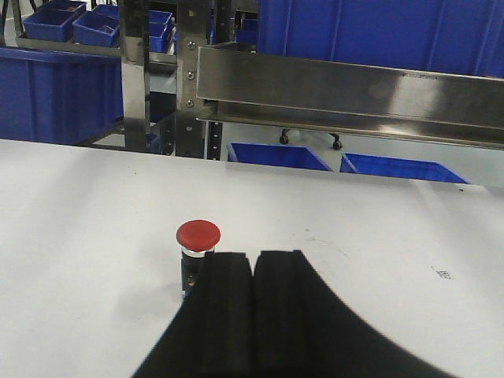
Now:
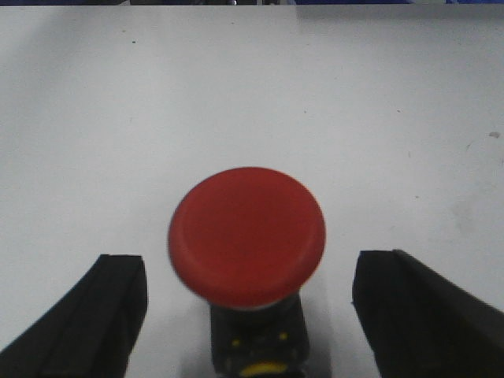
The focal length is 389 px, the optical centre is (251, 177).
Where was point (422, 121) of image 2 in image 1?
[276, 221]
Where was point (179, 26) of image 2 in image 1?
[161, 166]
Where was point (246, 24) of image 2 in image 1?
[198, 168]
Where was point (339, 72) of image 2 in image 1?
[243, 197]
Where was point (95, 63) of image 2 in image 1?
[115, 182]
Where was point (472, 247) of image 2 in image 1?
hidden
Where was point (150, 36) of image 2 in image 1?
[145, 171]
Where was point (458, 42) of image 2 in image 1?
[303, 188]
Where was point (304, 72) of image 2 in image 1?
[226, 196]
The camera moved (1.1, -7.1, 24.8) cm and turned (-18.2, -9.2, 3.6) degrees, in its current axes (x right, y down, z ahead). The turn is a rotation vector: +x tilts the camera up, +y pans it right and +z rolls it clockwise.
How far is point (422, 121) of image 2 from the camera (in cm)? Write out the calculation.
Same point in image 1: (276, 221)
Lens distortion: small
Corrected for the turn = (276, 221) rotated by (18.2, 9.2, -3.6) degrees = (340, 92)
Parallax in x = 340 - 422 = -82 px
Pixels from centre = 340 - 251 = 89 px
Depth = (focal length * move right - pixels from centre * move ahead) / parallax = (389 * 1.1 - 89 * 24.8) / (-82) = (427.9 - 2207.2) / (-82) = -1779.3 / (-82) = 21.7 cm
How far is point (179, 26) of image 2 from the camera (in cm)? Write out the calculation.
Same point in image 1: (161, 166)
Lens distortion: small
Corrected for the turn = (161, 166) rotated by (18.2, 9.2, -3.6) degrees = (218, 43)
Parallax in x = 218 - 179 = 39 px
Pixels from centre = 218 - 251 = -33 px
Depth = (focal length * move right - pixels from centre * move ahead) / parallax = (389 * 1.1 - (-33) * 24.8) / 39 = (427.9 - (-818.4)) / 39 = 1246.3 / 39 = 32.0 cm
